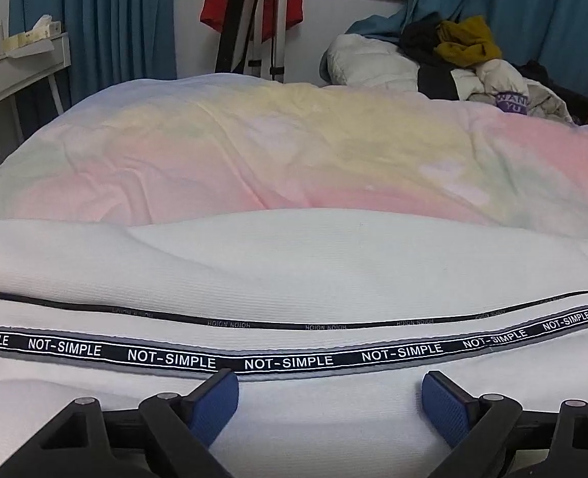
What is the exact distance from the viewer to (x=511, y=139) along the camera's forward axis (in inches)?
18.06

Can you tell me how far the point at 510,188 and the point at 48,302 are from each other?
43.9 centimetres

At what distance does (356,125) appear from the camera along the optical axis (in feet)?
1.462

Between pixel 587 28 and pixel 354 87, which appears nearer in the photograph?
pixel 354 87

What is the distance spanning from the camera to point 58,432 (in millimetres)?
72

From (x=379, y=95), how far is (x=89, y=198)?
404 mm

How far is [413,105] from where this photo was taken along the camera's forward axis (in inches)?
19.59

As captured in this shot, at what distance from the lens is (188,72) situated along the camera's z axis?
1622 millimetres

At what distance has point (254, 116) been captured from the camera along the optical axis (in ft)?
1.418

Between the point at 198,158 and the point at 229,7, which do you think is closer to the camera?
the point at 198,158

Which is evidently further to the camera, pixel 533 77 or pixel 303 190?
pixel 533 77

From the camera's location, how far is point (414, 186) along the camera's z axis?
35.2 cm

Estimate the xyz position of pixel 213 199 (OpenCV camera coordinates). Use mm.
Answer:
(-66, -33, 307)

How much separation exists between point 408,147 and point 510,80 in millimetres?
864

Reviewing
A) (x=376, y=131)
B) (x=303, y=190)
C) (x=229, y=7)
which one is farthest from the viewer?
(x=229, y=7)

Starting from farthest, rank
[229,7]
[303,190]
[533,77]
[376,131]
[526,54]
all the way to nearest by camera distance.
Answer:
[526,54], [533,77], [229,7], [376,131], [303,190]

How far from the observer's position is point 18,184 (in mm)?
316

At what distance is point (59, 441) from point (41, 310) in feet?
0.392

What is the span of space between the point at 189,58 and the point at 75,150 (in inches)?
57.08

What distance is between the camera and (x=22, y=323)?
0.513 feet

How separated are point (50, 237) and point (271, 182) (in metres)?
0.197

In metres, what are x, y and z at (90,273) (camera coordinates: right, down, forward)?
(-0.107, 0.014, 0.179)

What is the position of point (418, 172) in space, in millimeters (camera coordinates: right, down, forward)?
(129, -72, 382)
